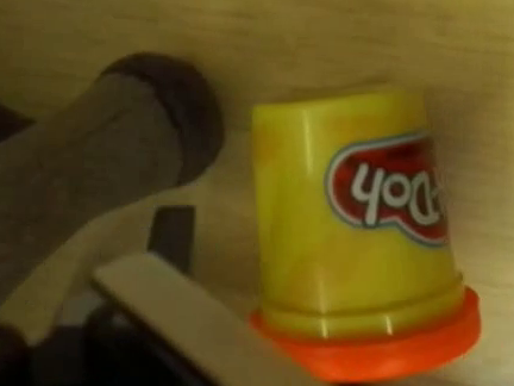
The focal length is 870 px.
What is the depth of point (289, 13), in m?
0.21
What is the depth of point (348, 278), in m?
0.18
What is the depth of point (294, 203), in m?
0.19
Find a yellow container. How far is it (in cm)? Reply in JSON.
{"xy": [369, 305], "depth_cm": 18.1}
